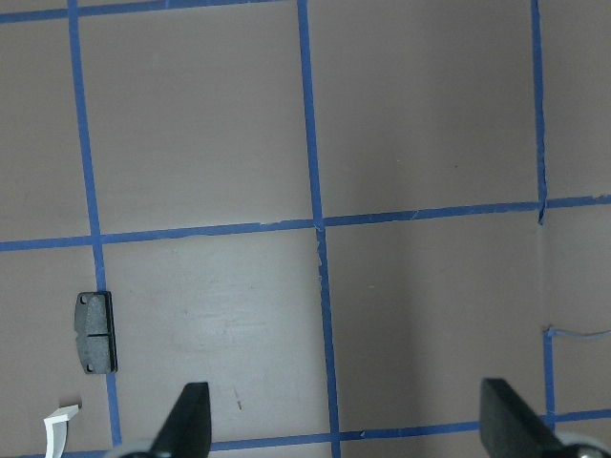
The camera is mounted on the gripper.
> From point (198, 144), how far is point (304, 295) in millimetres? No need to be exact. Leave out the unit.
197
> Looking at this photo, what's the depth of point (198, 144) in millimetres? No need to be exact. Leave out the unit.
470
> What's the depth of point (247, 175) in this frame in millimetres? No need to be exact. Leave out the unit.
472
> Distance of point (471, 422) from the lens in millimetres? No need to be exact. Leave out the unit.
492
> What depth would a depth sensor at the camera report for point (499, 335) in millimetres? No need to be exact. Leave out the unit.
486
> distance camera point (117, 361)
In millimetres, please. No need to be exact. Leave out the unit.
483
